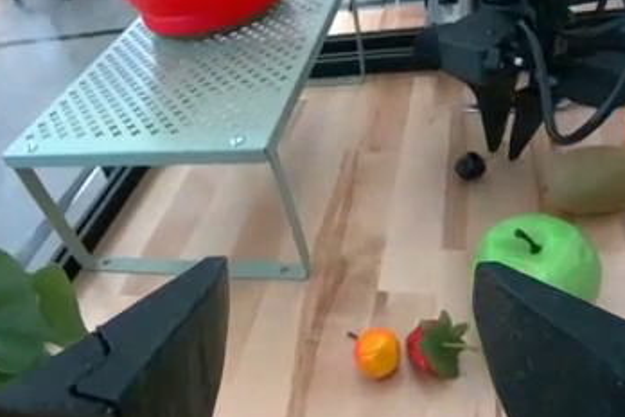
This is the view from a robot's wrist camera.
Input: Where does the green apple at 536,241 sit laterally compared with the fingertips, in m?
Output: Close to 0.134 meters right.
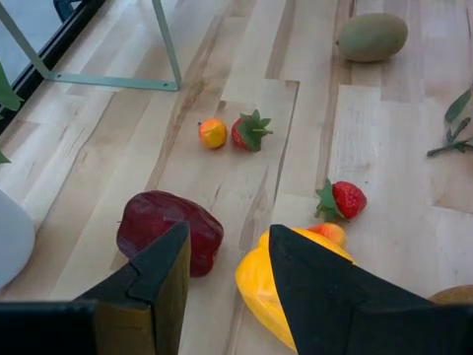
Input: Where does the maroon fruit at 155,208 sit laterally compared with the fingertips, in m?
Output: Close to 0.046 meters left.
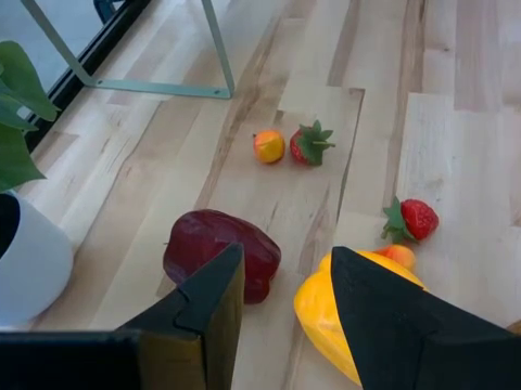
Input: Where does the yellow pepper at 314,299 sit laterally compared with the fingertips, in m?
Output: Close to 0.024 meters right.
